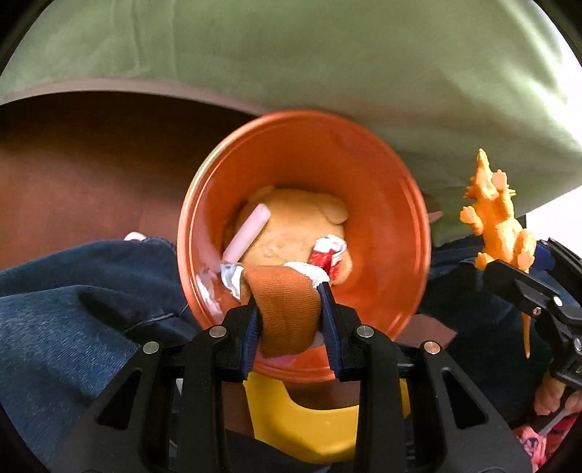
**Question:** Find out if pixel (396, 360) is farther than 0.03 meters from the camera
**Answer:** Yes.

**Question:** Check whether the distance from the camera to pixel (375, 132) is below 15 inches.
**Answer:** Yes.

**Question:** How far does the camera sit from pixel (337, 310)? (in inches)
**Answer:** 3.7 inches.

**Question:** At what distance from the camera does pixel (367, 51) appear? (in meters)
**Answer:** 0.106 meters.

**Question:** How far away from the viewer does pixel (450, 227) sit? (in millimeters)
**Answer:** 271 millimeters.

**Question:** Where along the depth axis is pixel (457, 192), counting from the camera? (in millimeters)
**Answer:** 232 millimeters.

